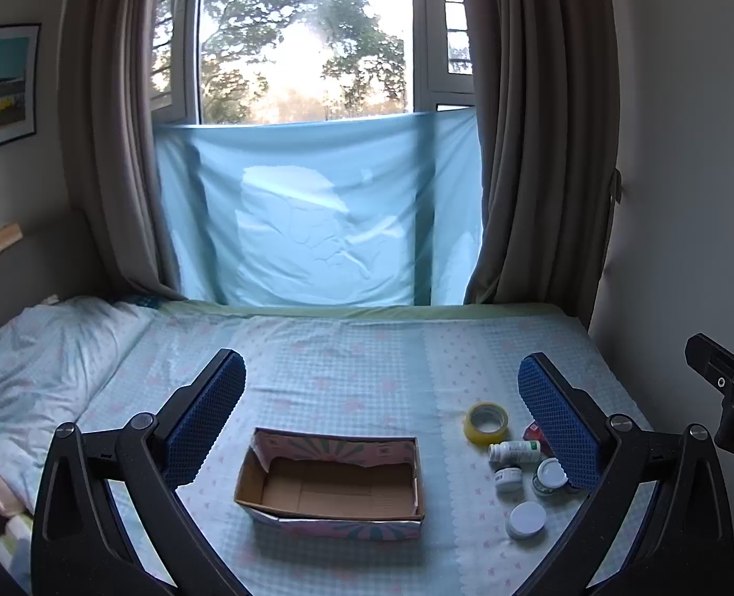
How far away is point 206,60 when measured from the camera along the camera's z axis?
88.9cm

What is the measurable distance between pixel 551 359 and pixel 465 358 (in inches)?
9.87

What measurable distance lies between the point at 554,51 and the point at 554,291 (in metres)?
0.831

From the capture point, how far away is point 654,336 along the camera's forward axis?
674mm

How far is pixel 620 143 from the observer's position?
2.384ft

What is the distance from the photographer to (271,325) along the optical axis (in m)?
1.007

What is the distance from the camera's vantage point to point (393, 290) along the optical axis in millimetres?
1339

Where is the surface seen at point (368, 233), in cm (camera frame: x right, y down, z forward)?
(0.6, -24.4, 121.8)

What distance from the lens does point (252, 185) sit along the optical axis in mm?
1127

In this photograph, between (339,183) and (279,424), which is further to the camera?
(339,183)

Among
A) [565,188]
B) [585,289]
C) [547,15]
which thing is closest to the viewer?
[547,15]

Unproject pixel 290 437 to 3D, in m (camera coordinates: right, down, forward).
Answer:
(-0.147, 0.270, 0.573)

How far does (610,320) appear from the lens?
0.906m

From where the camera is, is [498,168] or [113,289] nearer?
[498,168]

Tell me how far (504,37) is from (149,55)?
1225 mm

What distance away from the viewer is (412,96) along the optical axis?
953 millimetres

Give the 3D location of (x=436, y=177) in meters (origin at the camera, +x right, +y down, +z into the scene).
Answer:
(0.244, -0.421, 1.068)

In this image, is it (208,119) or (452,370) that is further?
(208,119)

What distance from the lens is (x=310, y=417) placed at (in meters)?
0.718

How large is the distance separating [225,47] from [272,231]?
2.535 ft

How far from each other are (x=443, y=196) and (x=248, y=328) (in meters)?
0.812

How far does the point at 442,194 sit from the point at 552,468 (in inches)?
37.00

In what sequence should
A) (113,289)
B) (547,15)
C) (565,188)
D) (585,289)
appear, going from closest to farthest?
(547,15) < (565,188) < (585,289) < (113,289)
